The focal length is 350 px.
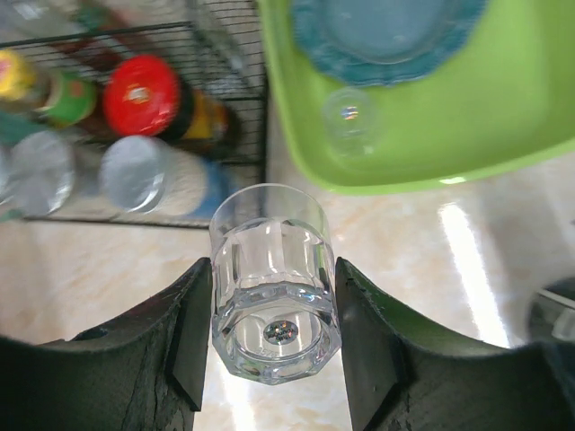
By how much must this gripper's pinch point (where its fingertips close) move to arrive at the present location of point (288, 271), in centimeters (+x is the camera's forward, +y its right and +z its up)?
(-1.8, 0.4, 0.0)

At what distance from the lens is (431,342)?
67 mm

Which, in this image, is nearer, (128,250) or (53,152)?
(53,152)

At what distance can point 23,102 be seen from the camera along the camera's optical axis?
26.1 centimetres

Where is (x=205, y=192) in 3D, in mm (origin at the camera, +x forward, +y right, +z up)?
(303, -70, 22)

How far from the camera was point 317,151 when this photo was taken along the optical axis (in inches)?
15.01

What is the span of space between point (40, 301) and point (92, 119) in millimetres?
358

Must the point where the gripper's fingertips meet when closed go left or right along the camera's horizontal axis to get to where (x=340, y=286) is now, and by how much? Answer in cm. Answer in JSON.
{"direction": "right", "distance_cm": 2.5}

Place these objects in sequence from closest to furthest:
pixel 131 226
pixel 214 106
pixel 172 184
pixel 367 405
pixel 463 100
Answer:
pixel 367 405
pixel 172 184
pixel 214 106
pixel 463 100
pixel 131 226

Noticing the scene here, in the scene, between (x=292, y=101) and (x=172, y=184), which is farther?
(x=292, y=101)

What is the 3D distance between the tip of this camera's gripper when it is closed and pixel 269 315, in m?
0.028

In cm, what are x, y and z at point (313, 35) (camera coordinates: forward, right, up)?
(38.9, 2.9, 20.4)

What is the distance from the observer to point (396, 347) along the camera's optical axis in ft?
0.241

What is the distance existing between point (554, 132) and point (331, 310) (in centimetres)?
31.7

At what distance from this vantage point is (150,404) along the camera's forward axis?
0.072 metres

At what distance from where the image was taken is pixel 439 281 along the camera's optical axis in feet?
1.223

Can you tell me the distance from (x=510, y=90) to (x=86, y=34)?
38.9 centimetres

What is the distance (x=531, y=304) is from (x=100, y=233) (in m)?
0.531

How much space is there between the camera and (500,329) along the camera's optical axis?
0.356 m

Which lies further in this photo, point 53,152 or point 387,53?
point 387,53

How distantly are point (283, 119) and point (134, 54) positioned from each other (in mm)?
152

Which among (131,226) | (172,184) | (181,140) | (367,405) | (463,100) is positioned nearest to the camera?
(367,405)

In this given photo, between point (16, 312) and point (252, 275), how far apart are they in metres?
0.580

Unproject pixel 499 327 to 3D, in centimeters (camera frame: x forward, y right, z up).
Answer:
(35.7, 21.8, -11.2)

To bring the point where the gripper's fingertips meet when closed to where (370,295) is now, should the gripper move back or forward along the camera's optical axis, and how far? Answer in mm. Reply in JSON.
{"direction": "back", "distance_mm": 46}

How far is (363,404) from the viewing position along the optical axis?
10.3 centimetres

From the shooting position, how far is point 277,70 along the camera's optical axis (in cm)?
34.2
